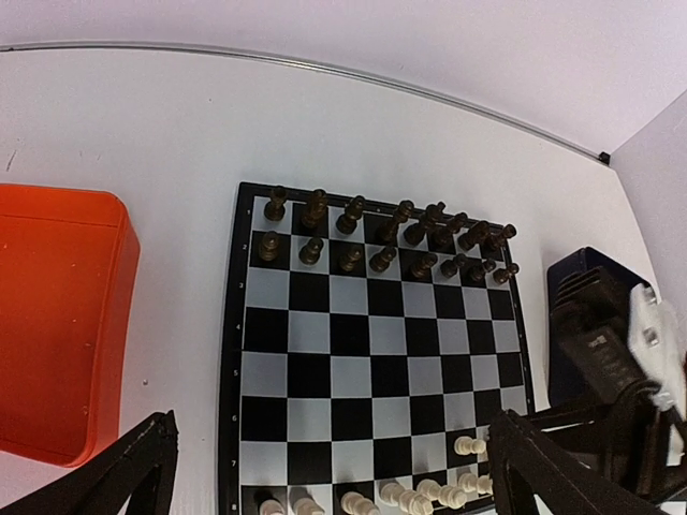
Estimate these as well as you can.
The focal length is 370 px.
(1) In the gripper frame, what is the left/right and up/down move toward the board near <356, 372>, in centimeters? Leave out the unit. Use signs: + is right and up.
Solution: (1.7, -10.5)
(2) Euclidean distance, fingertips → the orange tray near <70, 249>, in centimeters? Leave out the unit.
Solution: 26.9
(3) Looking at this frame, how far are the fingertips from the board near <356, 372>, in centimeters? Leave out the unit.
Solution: 17.2
